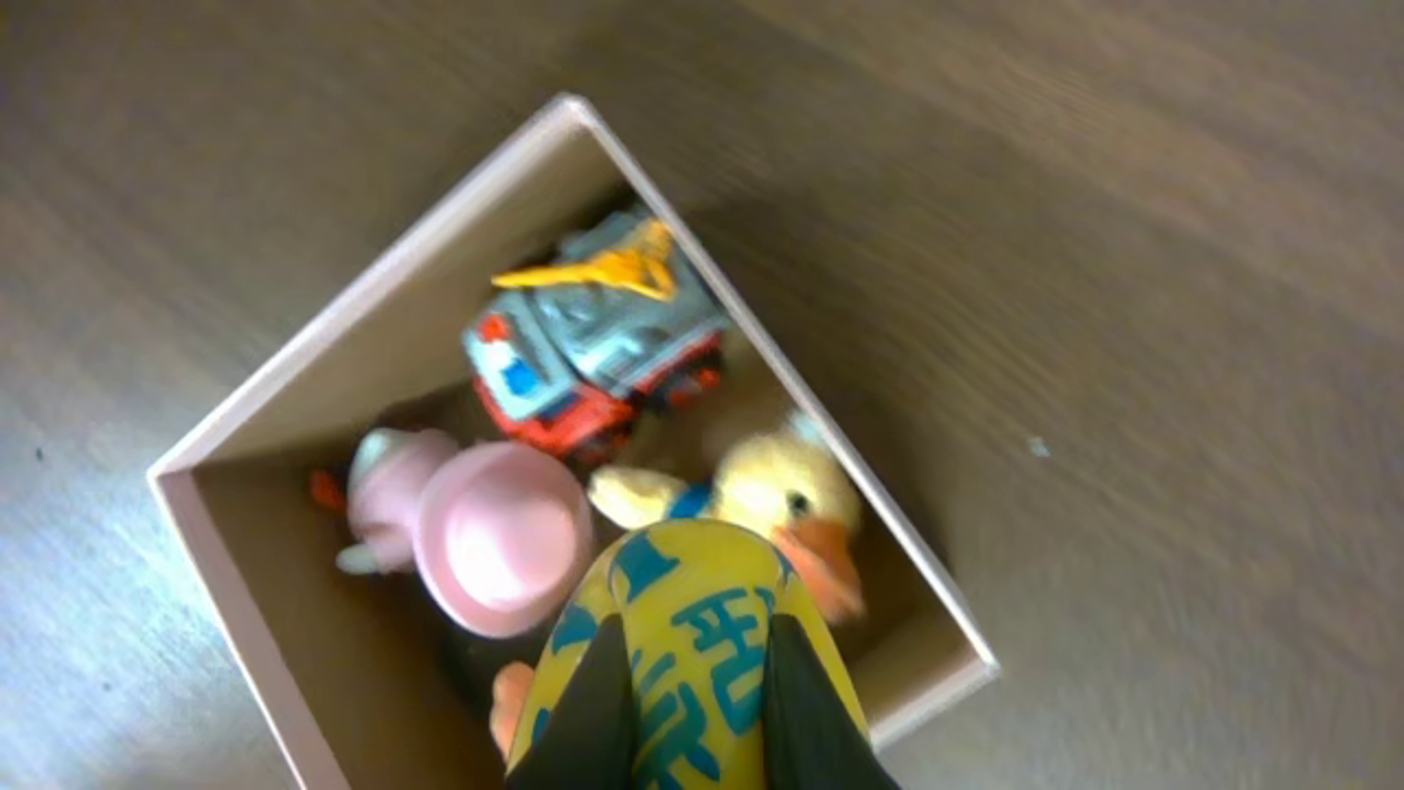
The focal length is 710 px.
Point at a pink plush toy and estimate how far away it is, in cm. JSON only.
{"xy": [474, 514], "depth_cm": 24.1}
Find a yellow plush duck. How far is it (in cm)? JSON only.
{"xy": [777, 492], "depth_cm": 23.0}
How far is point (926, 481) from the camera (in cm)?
26.7
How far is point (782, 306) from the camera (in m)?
0.287
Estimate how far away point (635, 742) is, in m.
0.063
